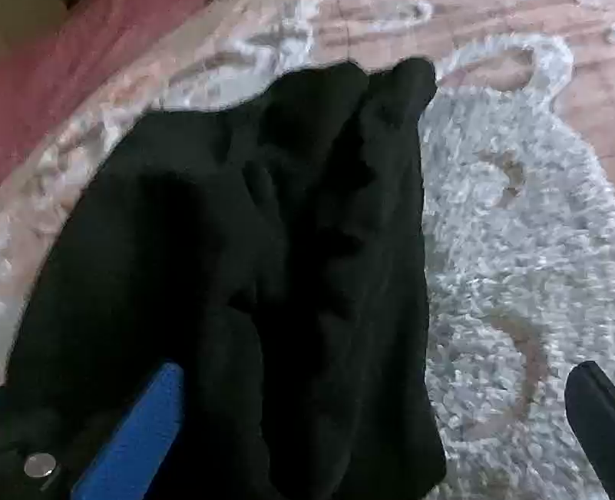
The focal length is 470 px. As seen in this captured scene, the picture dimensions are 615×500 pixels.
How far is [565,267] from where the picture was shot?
14.2 cm

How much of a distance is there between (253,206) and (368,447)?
0.268ft

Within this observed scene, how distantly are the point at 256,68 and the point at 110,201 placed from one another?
0.243 m

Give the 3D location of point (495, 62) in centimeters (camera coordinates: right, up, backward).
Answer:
(11.0, 11.3, -25.0)

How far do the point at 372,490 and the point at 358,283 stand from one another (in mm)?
57

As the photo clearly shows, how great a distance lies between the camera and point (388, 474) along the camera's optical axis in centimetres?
11.4

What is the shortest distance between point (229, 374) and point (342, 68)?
0.165 metres

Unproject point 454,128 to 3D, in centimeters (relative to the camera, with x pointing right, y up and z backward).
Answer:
(7.4, 6.2, -22.7)

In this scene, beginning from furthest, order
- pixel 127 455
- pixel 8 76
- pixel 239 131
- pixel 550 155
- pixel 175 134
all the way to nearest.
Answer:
pixel 8 76 → pixel 175 134 → pixel 239 131 → pixel 550 155 → pixel 127 455

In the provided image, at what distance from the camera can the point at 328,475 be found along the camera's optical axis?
0.102 metres

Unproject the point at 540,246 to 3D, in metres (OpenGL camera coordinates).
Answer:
(0.083, 0.001, -0.154)

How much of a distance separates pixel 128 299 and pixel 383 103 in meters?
0.127

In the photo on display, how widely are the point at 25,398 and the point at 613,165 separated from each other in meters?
0.264

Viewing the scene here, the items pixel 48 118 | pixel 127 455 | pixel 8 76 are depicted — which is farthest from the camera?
pixel 8 76

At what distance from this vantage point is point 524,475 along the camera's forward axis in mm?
110

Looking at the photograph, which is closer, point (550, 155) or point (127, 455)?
point (127, 455)

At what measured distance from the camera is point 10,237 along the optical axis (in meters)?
0.498

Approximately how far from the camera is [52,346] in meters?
0.176

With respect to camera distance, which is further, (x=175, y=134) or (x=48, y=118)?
(x=48, y=118)

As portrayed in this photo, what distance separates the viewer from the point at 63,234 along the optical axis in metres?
0.231

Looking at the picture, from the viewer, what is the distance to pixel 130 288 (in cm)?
16.9

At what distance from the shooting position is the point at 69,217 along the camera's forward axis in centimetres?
24.1

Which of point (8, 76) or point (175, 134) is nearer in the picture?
point (175, 134)
